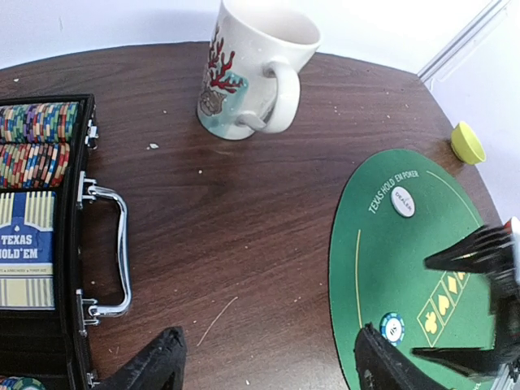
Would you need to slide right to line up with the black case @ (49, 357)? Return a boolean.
false
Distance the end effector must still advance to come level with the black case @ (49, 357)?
roughly 0.009 m
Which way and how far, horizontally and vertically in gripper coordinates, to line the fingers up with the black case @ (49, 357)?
left: 0.162 m, down: 0.074 m
